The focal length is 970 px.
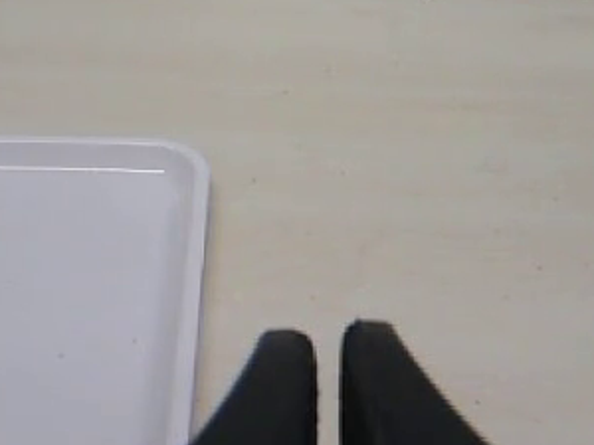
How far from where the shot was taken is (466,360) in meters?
0.354

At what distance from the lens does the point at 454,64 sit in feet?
1.758

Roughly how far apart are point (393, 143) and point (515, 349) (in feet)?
0.463

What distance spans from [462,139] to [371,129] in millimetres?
44

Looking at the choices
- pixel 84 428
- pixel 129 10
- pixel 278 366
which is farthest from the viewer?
pixel 129 10

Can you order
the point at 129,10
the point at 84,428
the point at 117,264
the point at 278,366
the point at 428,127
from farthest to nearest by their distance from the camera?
1. the point at 129,10
2. the point at 428,127
3. the point at 117,264
4. the point at 84,428
5. the point at 278,366

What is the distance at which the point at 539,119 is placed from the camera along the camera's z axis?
48.9cm

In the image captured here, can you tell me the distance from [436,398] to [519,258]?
31.4 centimetres

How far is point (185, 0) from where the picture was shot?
592 millimetres

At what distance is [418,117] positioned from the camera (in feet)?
1.599

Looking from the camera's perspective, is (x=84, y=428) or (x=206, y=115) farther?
(x=206, y=115)

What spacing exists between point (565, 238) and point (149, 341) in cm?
17.9

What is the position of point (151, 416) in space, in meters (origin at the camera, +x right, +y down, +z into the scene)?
(-0.049, 0.065, 0.331)

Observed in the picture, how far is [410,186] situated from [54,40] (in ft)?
0.758

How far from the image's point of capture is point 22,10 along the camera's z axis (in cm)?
57.2

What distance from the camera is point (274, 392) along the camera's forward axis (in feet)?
0.317

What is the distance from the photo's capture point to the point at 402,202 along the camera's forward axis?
0.428 m

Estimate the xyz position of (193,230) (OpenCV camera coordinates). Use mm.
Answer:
(-42, 3, 396)

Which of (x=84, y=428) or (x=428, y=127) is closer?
(x=84, y=428)

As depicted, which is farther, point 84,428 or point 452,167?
point 452,167

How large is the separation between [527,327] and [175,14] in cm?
30.8

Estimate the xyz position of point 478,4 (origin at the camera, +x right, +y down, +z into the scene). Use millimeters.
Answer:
(112, -135, 600)

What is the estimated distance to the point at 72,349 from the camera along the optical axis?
356 millimetres
